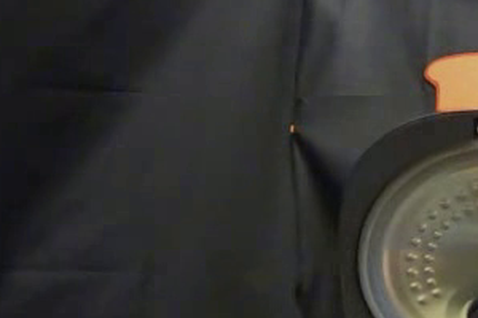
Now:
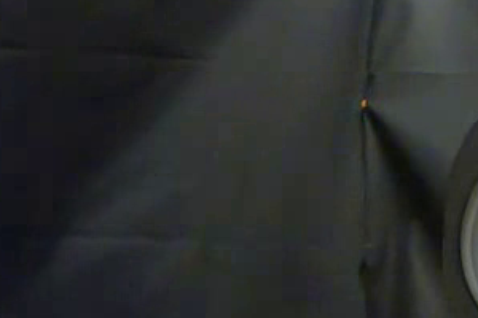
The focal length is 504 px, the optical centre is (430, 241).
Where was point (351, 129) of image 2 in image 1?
[280, 154]
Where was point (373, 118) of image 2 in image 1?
[301, 143]
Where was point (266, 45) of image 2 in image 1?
[194, 74]
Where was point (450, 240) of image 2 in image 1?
[348, 268]
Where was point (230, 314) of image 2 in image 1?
out of view
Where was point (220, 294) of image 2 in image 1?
out of view
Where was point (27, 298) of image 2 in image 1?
out of view
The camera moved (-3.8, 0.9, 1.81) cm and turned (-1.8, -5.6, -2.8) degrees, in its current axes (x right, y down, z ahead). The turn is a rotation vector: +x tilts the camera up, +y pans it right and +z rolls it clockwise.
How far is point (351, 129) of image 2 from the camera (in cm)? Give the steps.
Match in image 1: (280, 154)
Lens distortion: too large to triangulate
Depth by eye ≈ 96.7 cm
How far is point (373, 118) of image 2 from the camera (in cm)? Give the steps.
Match in image 1: (301, 143)
Lens distortion: too large to triangulate
Depth by eye ≈ 96.1 cm
